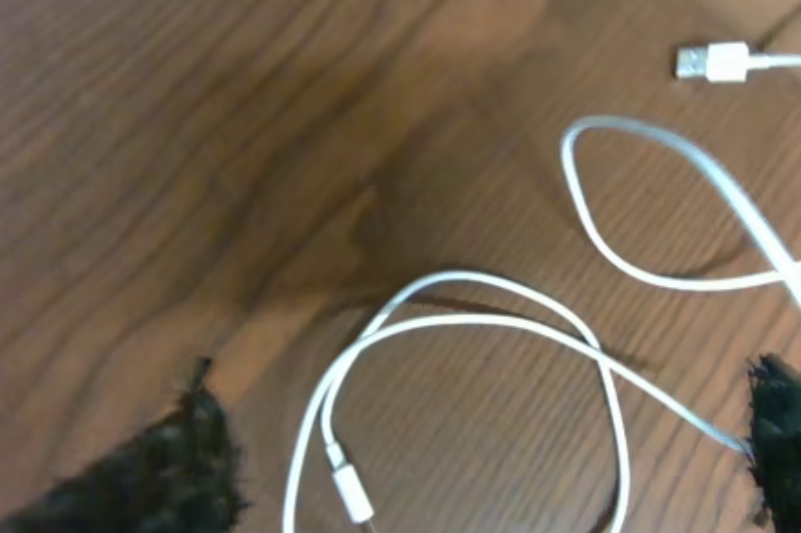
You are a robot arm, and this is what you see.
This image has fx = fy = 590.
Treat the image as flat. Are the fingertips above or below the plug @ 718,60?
below
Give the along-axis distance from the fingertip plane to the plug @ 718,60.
approx. 7 inches
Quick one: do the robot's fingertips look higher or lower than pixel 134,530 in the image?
higher
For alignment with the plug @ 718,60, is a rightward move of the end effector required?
yes
